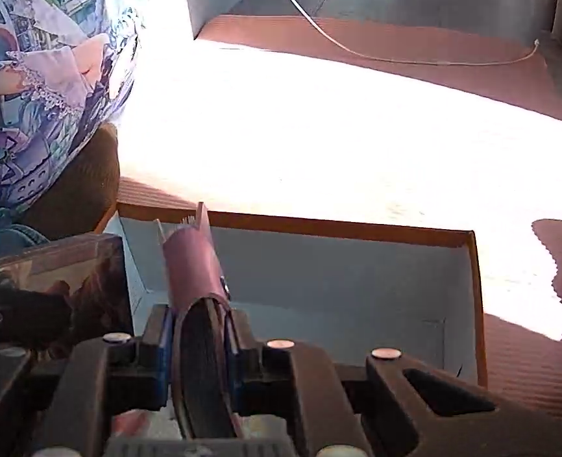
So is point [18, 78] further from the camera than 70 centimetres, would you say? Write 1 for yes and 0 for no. 0
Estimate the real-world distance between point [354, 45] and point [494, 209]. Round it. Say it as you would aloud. forty-five centimetres
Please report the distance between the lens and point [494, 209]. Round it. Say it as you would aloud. fifty-four centimetres
